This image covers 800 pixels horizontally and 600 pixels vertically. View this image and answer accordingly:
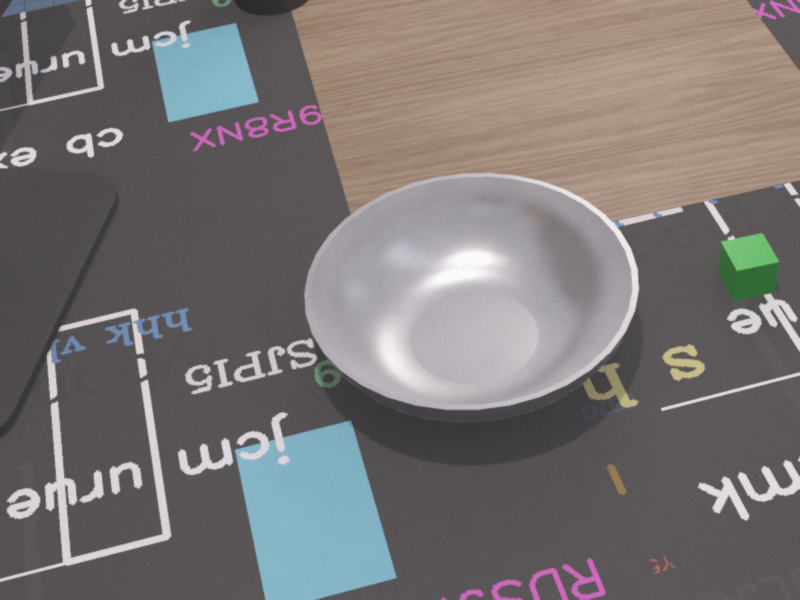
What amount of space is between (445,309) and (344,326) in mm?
60

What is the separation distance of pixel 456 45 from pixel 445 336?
27.7 centimetres

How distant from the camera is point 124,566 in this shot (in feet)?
2.106

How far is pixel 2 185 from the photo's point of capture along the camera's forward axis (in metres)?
0.841

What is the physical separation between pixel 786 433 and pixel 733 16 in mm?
364

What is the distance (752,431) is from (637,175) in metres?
0.203

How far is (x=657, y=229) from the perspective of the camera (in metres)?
0.771

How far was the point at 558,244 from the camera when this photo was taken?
74.0 centimetres

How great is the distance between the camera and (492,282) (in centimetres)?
74.7

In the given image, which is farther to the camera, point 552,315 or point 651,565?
point 552,315

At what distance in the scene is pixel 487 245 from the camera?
75.6 centimetres

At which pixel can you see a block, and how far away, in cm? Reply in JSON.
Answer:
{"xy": [748, 267], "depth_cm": 71.0}

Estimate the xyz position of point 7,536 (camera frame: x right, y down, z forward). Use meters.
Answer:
(-0.195, 0.118, 0.661)

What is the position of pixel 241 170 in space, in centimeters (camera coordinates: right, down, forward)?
(-10.1, -8.2, 84.5)

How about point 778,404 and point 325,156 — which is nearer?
point 778,404

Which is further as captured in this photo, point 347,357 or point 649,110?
point 649,110

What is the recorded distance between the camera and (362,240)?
741 millimetres

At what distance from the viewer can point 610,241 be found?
2.334ft
